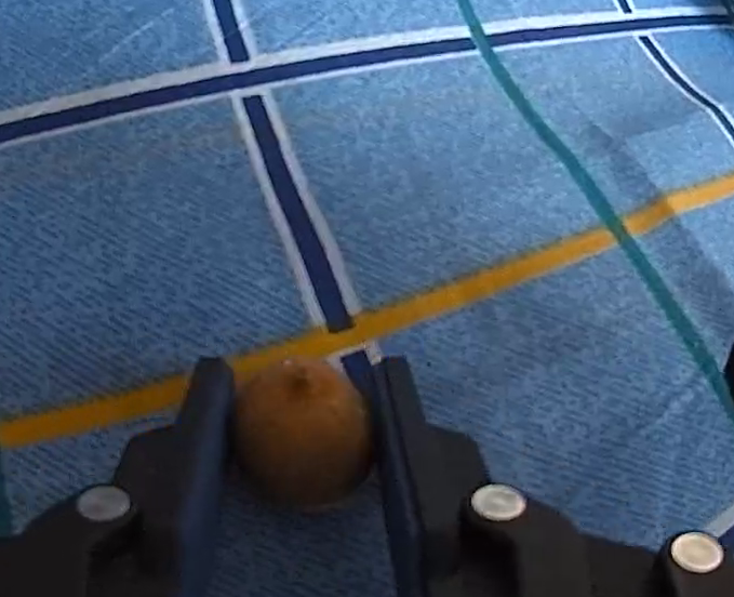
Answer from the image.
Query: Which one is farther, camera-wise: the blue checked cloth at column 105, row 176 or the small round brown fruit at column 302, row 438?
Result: blue checked cloth
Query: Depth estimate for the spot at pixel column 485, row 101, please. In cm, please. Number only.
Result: 18.5
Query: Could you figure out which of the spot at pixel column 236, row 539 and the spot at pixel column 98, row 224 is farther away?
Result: spot at pixel column 98, row 224
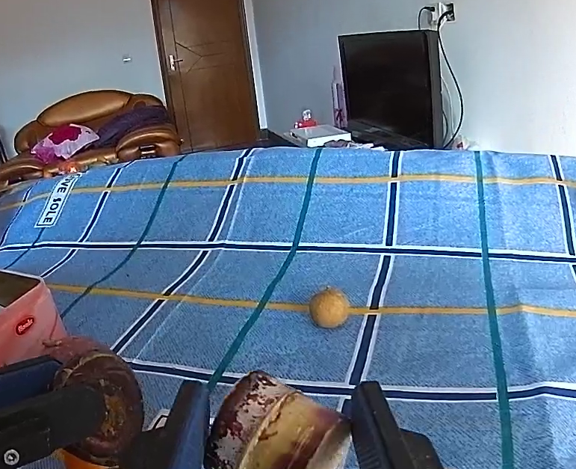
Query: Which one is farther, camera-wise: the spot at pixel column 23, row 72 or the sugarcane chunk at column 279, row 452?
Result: spot at pixel column 23, row 72
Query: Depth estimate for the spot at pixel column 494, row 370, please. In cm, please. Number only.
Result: 22.1
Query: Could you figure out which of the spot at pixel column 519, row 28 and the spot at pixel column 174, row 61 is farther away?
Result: spot at pixel column 174, row 61
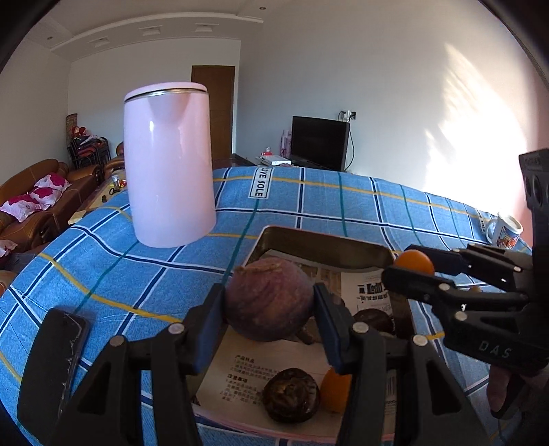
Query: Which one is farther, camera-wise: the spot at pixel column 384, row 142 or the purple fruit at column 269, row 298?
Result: spot at pixel column 384, row 142
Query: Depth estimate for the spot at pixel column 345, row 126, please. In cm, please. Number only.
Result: 136.2
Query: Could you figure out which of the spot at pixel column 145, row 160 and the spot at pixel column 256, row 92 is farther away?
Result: spot at pixel column 256, row 92
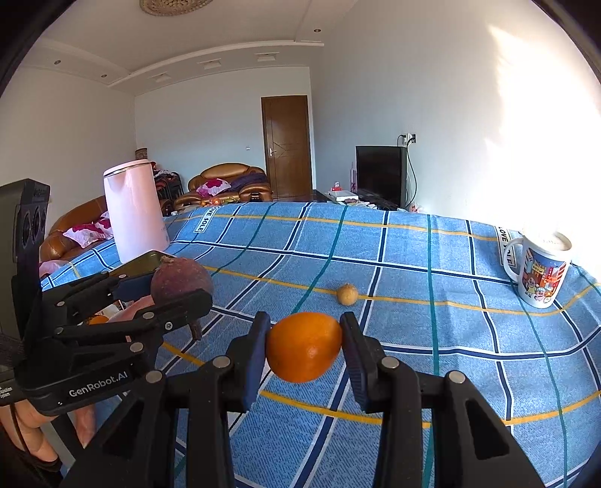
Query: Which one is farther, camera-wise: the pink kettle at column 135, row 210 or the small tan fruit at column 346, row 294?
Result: pink kettle
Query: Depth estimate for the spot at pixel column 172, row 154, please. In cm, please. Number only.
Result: 348.2
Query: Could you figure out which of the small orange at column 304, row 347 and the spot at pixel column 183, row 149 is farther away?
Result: spot at pixel column 183, row 149
